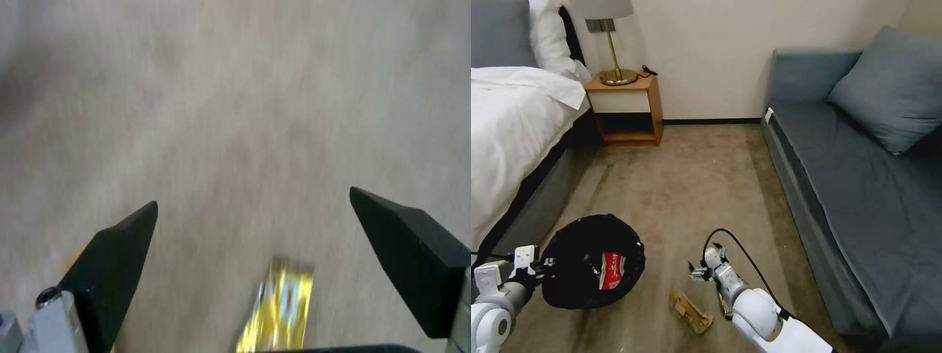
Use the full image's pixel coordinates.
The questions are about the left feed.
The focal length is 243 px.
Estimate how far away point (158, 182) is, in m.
0.342
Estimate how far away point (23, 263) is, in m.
0.274
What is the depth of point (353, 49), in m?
0.551
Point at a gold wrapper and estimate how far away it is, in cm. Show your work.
Position in the image: (281, 304)
Endpoints: (253, 303), (307, 312)
Apparent span = √((307 - 253)² + (312 - 303)²) = 55 px
Real span ≈ 6.4 cm
Distance = focal length · real span / apparent span = 243 · 6.4 / 55 = 28.3 cm
